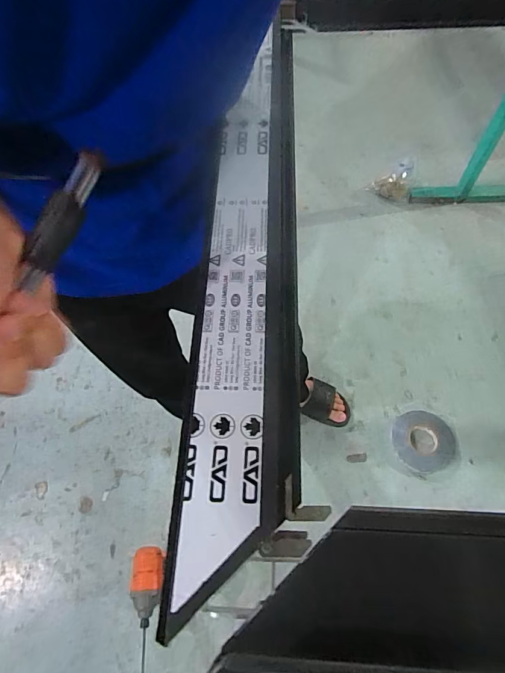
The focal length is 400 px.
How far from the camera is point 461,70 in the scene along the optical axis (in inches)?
82.80

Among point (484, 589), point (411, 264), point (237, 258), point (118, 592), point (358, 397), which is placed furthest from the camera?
point (411, 264)

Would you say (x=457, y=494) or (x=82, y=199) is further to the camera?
(x=457, y=494)

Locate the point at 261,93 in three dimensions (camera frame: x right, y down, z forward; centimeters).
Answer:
(1.0, -27.8, 45.9)

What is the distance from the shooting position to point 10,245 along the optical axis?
252 mm

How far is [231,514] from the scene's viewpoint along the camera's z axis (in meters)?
0.258

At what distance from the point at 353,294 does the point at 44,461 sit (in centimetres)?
115.5

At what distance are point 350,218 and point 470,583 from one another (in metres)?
1.522

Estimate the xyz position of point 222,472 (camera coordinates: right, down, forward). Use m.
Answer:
(-0.020, 0.092, 0.270)

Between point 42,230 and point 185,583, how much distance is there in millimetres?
237

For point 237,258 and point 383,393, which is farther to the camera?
point 383,393

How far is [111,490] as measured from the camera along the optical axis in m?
1.172

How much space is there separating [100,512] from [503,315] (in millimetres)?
1439

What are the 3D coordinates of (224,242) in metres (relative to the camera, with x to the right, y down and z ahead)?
(-0.025, -0.085, 0.364)

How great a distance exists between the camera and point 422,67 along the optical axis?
2.098 meters

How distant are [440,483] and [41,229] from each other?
1186mm

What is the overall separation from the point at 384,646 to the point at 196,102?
42.5 cm

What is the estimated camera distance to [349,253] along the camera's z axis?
5.014 ft

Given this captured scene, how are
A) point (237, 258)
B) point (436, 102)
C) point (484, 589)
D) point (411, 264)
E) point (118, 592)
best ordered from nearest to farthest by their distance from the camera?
point (484, 589), point (237, 258), point (118, 592), point (411, 264), point (436, 102)

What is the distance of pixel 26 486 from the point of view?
1193 millimetres

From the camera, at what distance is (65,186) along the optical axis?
0.262m

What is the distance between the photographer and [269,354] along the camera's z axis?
31.0cm

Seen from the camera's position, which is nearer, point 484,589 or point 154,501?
point 484,589
